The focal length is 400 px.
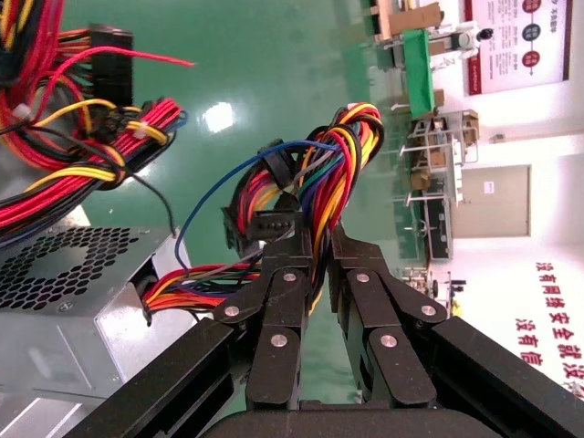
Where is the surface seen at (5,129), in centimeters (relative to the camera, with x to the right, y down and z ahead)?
(-10.6, -3.3, 14.6)

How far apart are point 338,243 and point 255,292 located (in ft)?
0.123

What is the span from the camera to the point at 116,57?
0.192m

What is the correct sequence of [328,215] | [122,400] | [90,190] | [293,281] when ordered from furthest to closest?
[90,190] → [328,215] → [293,281] → [122,400]

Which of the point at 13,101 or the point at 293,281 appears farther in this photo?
the point at 13,101

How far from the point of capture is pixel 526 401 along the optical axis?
0.074m

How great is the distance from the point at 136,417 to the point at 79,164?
0.129 metres

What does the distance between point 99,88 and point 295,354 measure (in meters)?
0.173

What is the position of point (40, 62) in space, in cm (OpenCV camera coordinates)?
(-10.7, -6.7, 16.9)

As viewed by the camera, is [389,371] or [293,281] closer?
[389,371]

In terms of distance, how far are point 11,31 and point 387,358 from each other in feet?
0.594

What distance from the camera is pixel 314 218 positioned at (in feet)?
0.468

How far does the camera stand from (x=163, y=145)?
211 mm

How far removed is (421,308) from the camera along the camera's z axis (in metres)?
0.100

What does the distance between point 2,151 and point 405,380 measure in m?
0.190

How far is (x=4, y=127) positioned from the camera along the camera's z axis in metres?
0.147

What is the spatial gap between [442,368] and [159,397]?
0.064 metres

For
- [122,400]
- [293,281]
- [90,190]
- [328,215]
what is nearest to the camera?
[122,400]

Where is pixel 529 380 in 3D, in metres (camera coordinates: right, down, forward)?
(0.047, 0.032, 0.078)

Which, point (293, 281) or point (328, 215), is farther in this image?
point (328, 215)

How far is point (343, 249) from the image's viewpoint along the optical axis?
0.130 meters

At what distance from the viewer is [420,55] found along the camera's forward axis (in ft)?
15.896

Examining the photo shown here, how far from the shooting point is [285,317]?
3.78 inches
